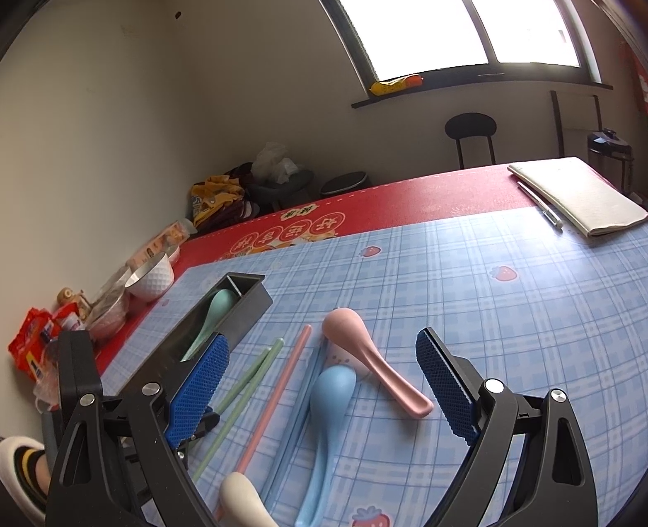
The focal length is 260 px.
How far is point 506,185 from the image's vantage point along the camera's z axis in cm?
34.8

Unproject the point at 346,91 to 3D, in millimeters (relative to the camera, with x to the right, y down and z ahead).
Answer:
(110, -816, 1012)

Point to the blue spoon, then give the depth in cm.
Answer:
(329, 399), 17.2 cm

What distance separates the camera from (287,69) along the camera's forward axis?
100.4 centimetres

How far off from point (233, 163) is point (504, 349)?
154.4cm

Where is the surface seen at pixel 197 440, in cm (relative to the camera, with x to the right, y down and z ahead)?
(-12.5, 17.6, 18.7)

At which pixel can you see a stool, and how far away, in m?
(470, 133), 0.877 m

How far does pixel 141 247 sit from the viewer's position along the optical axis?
82.5cm

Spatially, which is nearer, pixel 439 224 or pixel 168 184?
pixel 439 224

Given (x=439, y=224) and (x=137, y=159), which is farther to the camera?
(x=137, y=159)

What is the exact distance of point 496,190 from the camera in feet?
1.15

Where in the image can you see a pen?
(540, 205)

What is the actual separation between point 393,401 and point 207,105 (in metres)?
1.65

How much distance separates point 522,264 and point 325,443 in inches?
10.05

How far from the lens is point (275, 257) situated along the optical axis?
1.479 feet

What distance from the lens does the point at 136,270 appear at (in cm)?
58.0

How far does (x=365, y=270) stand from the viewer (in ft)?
1.04

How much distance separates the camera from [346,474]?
0.431ft

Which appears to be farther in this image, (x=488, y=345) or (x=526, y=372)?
(x=488, y=345)

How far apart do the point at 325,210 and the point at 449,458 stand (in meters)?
0.50
